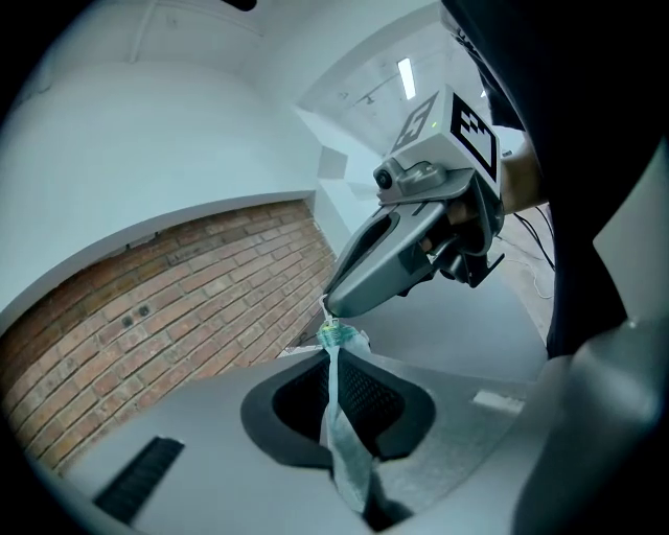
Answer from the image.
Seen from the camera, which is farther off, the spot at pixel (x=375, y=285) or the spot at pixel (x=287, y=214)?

the spot at pixel (x=287, y=214)

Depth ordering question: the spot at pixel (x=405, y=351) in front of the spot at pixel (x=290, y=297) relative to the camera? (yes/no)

yes

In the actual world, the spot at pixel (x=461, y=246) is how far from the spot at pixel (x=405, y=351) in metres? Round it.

approx. 0.32 m

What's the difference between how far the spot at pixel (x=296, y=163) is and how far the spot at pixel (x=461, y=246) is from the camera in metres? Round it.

approx. 0.85 m

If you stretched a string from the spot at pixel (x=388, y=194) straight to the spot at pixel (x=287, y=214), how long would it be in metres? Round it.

approx. 0.93 m

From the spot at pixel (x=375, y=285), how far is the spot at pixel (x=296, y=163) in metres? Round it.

approx. 1.16 m

